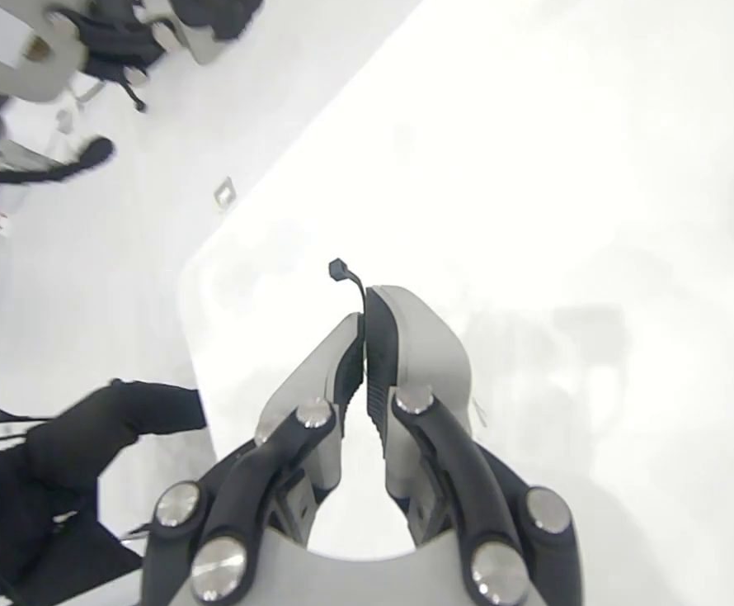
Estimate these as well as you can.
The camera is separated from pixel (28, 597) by 77 cm.
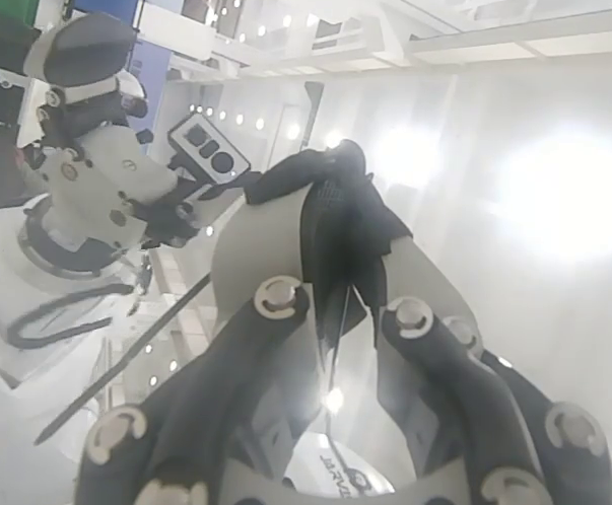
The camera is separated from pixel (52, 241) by 34 cm.
